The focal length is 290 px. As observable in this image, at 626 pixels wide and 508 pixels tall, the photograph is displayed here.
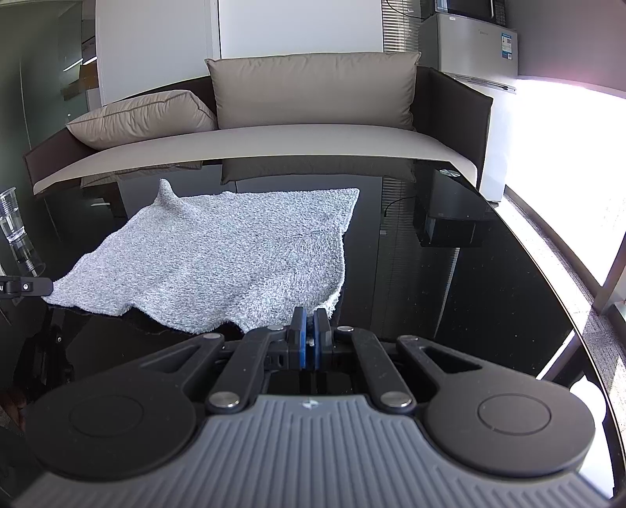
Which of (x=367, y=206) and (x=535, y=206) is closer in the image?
(x=367, y=206)

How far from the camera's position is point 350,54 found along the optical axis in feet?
3.494

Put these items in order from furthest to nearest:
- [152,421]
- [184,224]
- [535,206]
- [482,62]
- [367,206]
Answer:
[535,206], [482,62], [367,206], [184,224], [152,421]

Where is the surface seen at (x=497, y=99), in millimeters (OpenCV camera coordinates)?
(979, -773, 1144)

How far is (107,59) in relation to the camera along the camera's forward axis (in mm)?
1348

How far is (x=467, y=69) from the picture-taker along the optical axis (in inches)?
43.09

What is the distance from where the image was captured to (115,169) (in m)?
0.802

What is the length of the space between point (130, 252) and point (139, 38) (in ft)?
6.379

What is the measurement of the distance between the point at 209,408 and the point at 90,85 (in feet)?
13.278

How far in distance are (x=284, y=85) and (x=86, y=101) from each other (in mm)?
3166

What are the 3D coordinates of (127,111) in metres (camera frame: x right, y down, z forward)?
(-0.950, -0.708, 1.170)

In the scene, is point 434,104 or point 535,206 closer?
point 434,104

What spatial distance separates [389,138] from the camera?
904mm

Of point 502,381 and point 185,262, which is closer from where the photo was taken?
point 502,381

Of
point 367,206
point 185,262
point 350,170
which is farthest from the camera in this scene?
point 350,170

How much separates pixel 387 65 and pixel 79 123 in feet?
5.634

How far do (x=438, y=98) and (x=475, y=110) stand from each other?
1.256 ft

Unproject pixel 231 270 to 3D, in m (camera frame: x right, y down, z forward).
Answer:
(-0.066, 0.019, 0.234)

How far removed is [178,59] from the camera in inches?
53.82

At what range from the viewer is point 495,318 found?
7.18 inches

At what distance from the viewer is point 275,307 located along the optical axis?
17.6 cm

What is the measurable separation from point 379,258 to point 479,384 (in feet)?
0.673

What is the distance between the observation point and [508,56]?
38.92 inches
